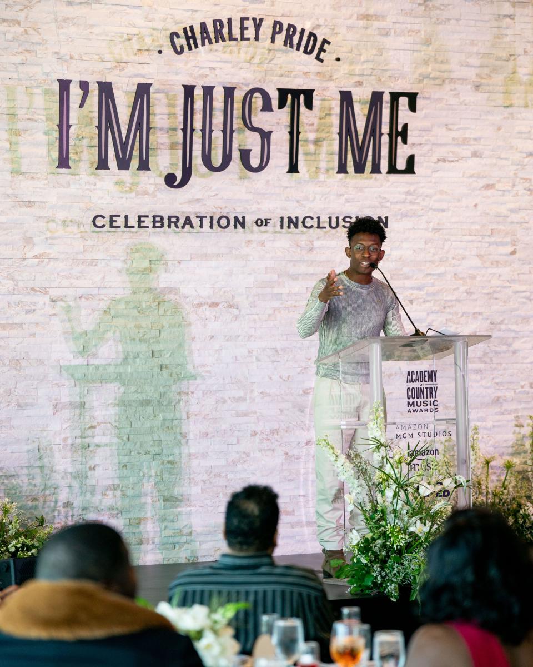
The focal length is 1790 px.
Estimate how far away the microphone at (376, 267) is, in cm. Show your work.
Opposite edges: (370, 263), (419, 336)
Actual size across the view ≈ 46.8 cm
Apparent size = sqrt((419 - 370)^2 + (336 - 263)^2) = 88 px
Distance = focal length * actual size / apparent size = 1790 * 46.8 / 88 = 952.0 cm
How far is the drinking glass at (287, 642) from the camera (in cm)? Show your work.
Opposite edges: (288, 618), (288, 666)
Actual size across the view ≈ 11.2 cm
Apparent size = 666 - 618 = 48 px
Distance = focal length * actual size / apparent size = 1790 * 11.2 / 48 = 417.7 cm
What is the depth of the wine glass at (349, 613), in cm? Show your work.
Opposite edges: (341, 614), (360, 614)
Actual size across the view ≈ 5.2 cm
Apparent size = 360 - 341 = 19 px
Distance = focal length * actual size / apparent size = 1790 * 5.2 / 19 = 489.9 cm
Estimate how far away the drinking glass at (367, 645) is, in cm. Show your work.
Opposite edges: (366, 623), (365, 666)
Actual size across the view ≈ 10.5 cm
Apparent size = sqrt((366 - 365)^2 + (666 - 623)^2) = 43 px
Distance = focal length * actual size / apparent size = 1790 * 10.5 / 43 = 437.1 cm
